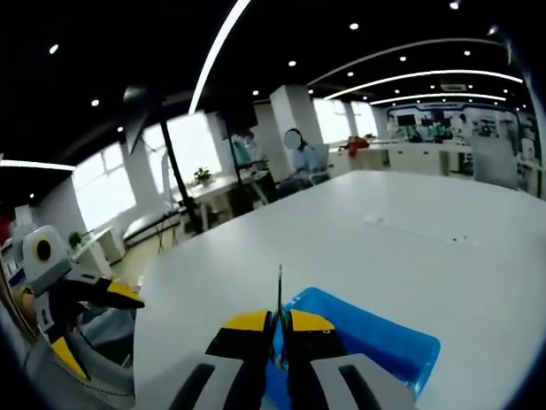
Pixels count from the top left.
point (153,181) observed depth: 350cm.
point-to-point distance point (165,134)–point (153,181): 349cm.
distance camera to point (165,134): 73cm.
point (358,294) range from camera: 23cm.
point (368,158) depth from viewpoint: 257cm.
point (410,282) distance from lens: 21cm.
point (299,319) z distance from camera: 9cm.
